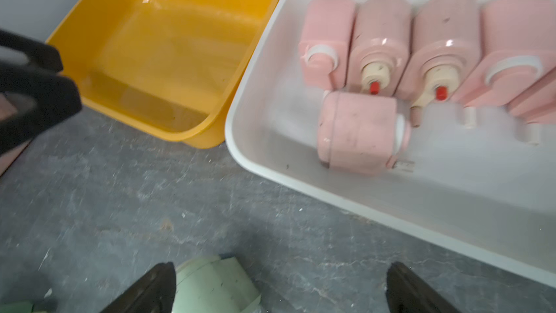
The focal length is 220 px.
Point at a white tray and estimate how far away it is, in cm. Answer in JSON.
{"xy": [502, 200], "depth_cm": 21.4}
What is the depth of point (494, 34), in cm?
19.1
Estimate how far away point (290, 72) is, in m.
0.314
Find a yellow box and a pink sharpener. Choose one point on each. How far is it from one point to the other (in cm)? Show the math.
Yellow box: pixel (156, 39), depth ≈ 40.0 cm
Pink sharpener: pixel (364, 134), depth ≈ 18.5 cm
Gap in the image plane ≈ 34.2 cm
Depth gap = 40.0 − 18.5 = 21.5 cm
Straight-line distance = √(gap in the image plane² + depth gap²) = √(34.2² + 21.5²) = 40.4 cm
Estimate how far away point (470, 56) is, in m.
0.190
